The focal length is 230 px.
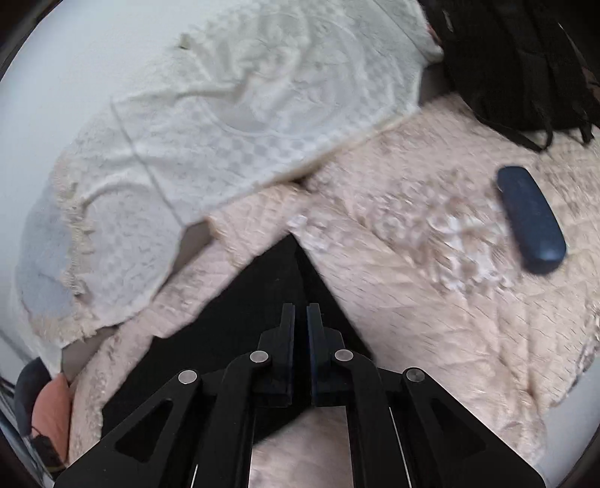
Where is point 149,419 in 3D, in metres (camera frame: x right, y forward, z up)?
(-0.044, 0.044, -0.049)

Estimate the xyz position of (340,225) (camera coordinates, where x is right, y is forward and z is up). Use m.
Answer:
(0.057, 0.309, 0.036)

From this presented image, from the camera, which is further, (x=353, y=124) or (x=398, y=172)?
(x=353, y=124)

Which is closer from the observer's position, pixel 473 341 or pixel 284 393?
pixel 284 393

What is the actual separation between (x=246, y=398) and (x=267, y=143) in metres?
0.50

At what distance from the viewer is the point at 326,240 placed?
0.981 feet

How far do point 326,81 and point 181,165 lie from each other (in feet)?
1.27

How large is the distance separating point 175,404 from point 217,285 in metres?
0.34

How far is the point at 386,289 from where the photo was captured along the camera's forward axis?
0.687ft

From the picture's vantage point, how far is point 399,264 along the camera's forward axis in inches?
9.19

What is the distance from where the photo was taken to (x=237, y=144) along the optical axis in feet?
1.47

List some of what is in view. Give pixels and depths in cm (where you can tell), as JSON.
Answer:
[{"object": "dark blue case", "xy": [531, 220]}, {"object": "pants", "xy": [244, 312], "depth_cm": 24.1}]

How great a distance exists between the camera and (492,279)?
0.516 feet

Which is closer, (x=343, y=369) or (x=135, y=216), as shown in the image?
(x=343, y=369)

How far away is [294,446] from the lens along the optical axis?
0.14 metres

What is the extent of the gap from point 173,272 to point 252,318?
1.237 ft

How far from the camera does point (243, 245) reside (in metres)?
0.40

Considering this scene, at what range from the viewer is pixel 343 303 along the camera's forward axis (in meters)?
0.22
